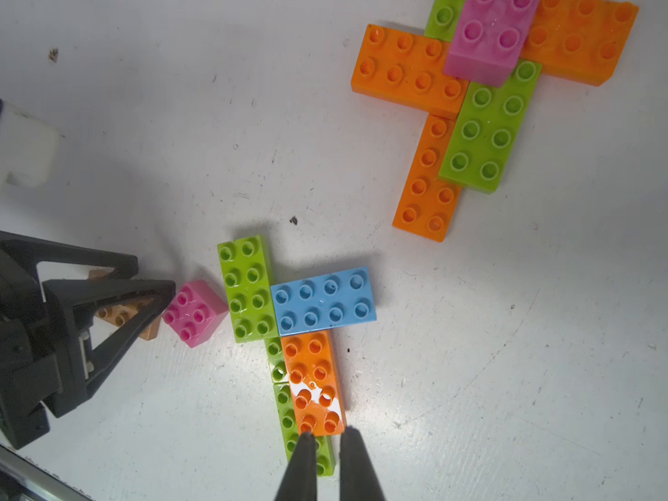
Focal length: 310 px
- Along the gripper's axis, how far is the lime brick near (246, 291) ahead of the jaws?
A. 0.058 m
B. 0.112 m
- B.
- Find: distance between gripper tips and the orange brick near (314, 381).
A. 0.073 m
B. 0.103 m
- B.
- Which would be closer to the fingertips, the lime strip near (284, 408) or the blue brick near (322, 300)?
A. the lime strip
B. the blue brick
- B.
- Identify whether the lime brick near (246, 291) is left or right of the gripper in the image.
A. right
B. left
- B.
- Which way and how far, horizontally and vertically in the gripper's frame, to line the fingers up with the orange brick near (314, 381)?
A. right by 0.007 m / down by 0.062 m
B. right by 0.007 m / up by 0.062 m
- A.
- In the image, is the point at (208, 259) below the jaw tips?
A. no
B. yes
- A.
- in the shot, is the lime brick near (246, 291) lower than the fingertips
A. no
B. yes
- A.
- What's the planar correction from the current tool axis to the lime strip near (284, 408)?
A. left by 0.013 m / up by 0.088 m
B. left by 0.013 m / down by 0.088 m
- B.
